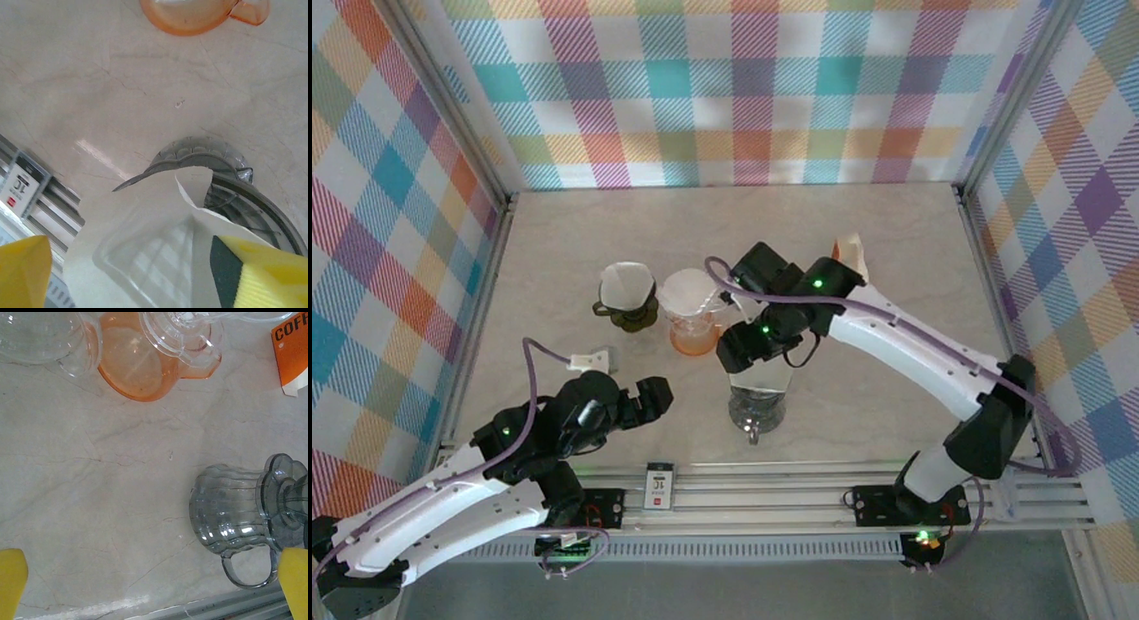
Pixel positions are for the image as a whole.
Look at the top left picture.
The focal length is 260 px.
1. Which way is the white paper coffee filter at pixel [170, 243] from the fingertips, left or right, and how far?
2.5 cm right
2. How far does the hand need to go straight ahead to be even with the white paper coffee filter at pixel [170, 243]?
Approx. 5.2 cm
